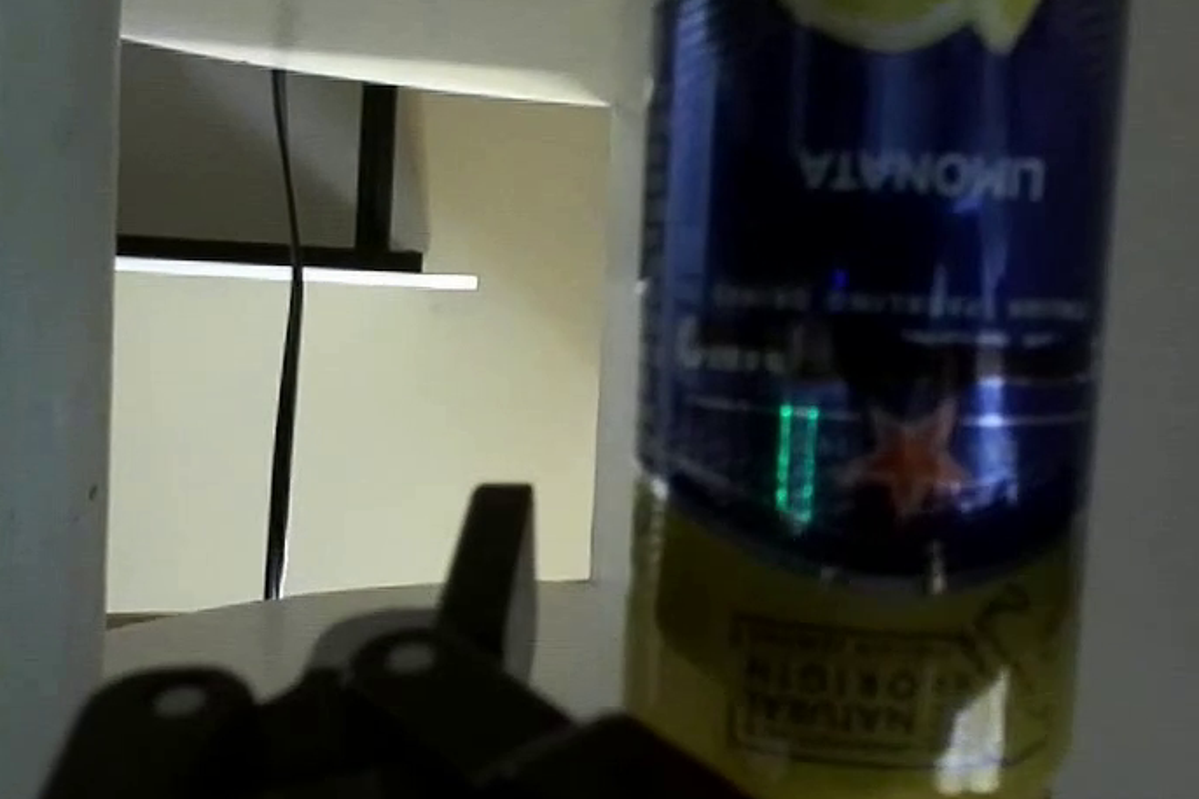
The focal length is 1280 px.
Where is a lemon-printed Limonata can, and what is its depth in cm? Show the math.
Position in the image: (880, 264)
Opposite edges: (640, 273), (1103, 298)
Size in pixels = sqrt((1103 - 640)^2 + (298 - 273)^2) = 464 px
Real size ≈ 5.3 cm
Distance = focal length * real size / size in pixels = 1280 * 5.3 / 464 = 14.6 cm
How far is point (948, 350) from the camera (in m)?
0.136
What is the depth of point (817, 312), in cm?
13.7
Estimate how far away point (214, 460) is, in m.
2.321
